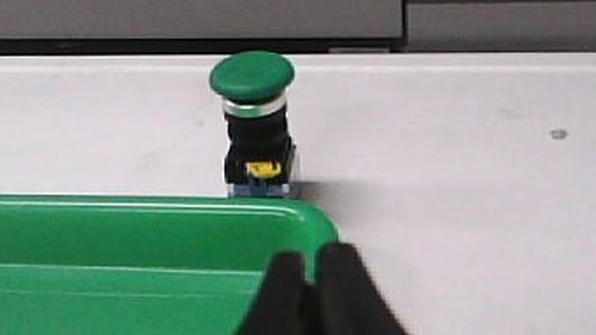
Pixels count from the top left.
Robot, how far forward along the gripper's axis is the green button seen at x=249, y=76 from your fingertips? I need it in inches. ~10.3 inches
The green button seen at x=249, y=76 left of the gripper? yes
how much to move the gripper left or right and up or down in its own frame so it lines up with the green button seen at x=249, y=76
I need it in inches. 1.2 inches left; 2.5 inches down
